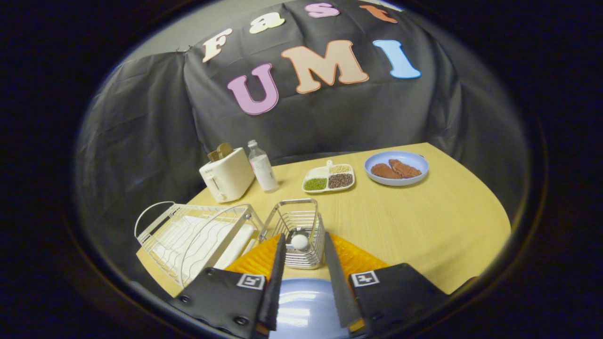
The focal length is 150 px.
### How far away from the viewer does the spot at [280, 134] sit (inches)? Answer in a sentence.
In camera coordinates, the spot at [280, 134] has a depth of 29.4in.

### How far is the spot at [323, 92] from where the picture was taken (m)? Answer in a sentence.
The z-distance from the camera to the spot at [323, 92] is 0.592m.

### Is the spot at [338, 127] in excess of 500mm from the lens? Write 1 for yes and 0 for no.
1

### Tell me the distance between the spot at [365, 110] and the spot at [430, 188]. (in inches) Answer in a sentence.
The distance from the spot at [365, 110] to the spot at [430, 188] is 18.4in.

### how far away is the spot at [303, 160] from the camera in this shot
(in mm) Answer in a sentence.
From where the picture was taken, the spot at [303, 160] is about 791mm away.

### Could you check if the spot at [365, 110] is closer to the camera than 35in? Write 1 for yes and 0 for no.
1

